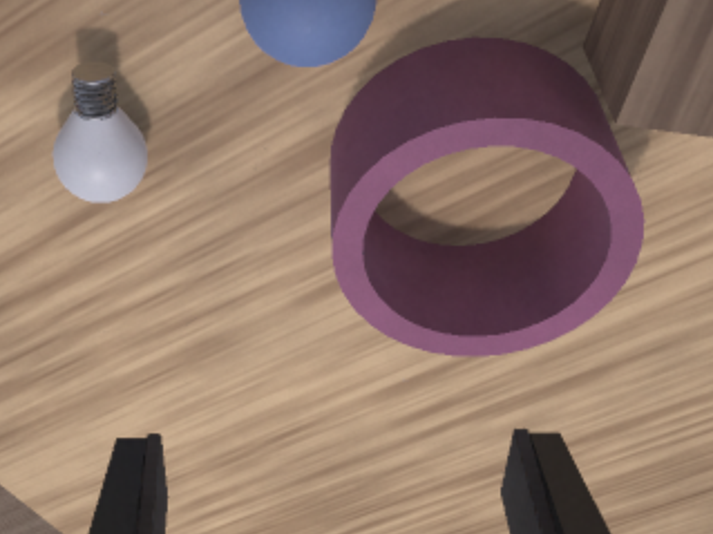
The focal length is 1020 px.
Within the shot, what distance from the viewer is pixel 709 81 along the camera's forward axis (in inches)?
11.37

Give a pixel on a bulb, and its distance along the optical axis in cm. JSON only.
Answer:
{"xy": [99, 139], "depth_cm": 31.6}

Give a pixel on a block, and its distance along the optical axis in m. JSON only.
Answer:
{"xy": [687, 30], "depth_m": 0.278}

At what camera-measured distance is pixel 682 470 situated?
471mm

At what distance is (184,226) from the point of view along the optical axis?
37.2cm

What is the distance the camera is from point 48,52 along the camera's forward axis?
0.324m

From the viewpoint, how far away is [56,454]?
454mm

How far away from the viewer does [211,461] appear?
0.460 meters

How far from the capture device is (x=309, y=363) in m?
0.421

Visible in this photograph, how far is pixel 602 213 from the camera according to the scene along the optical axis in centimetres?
33.0
